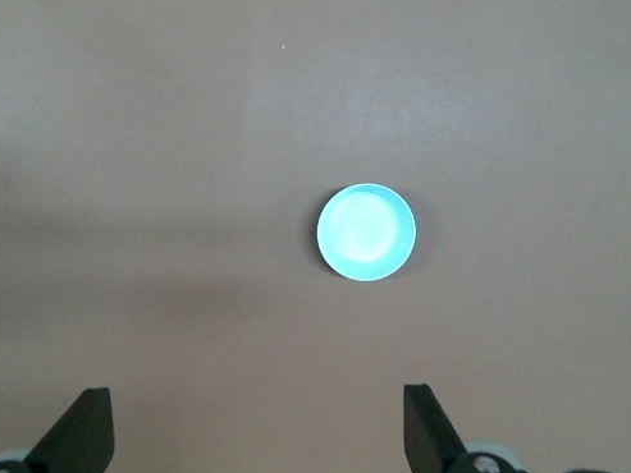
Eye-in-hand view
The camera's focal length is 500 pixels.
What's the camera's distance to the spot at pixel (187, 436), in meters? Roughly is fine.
around 0.69 m

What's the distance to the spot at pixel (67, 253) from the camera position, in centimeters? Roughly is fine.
around 64 cm

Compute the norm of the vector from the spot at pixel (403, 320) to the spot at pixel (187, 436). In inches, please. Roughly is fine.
around 13 in

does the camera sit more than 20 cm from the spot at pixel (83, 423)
no

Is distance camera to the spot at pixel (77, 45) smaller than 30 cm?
no

